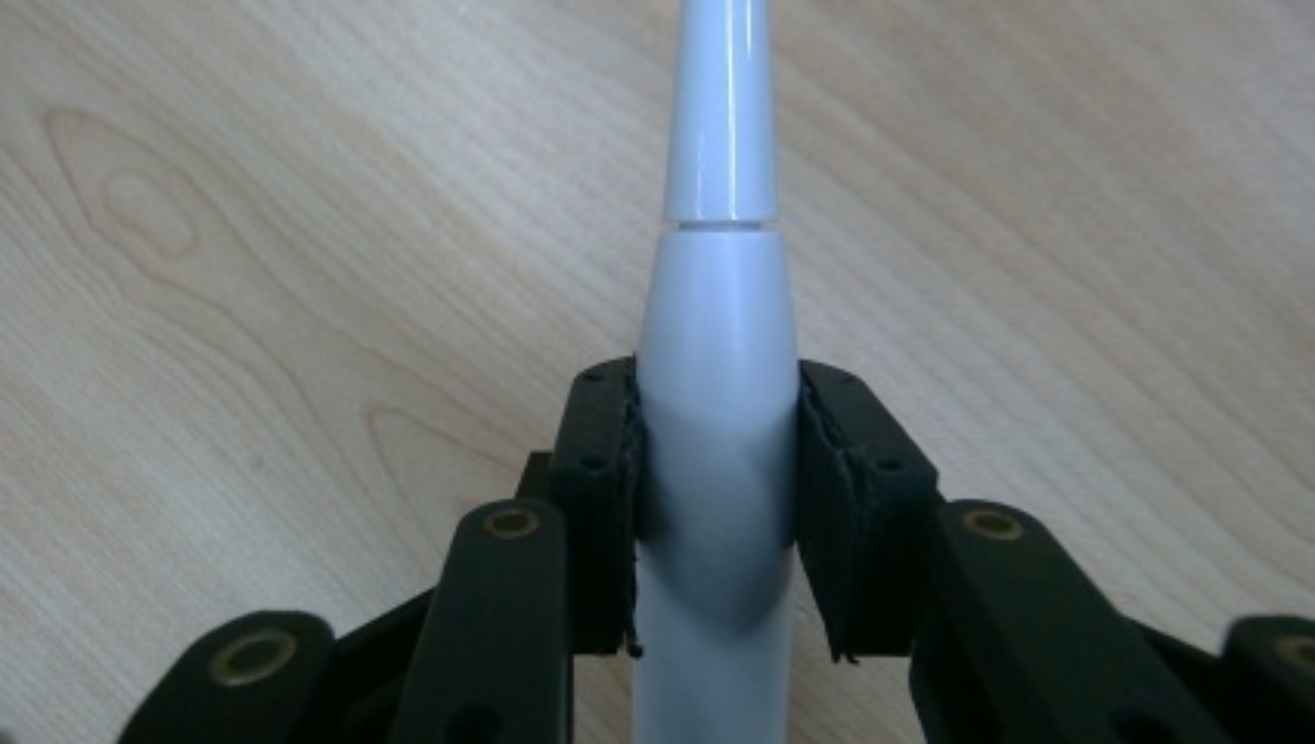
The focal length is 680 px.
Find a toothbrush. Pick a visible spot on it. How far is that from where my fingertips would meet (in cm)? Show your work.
Where the fingertips would meet: pixel (709, 410), depth ≈ 11.2 cm
Toothbrush: pixel (717, 358), depth ≈ 8.5 cm
Ahead = object depth − fingertip depth = 8.5 − 11.2 = -2.7 cm
Right of the fingertips ≈ -0.1 cm
Down from the fingertips ≈ -0.8 cm
Total distance = √(ahead² + right² + down²) = √((-2.7)² + (-0.1)² + (-0.8)²) = 2.8 cm
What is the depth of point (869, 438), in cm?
8.0
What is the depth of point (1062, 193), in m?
0.147
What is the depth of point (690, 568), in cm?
9.0
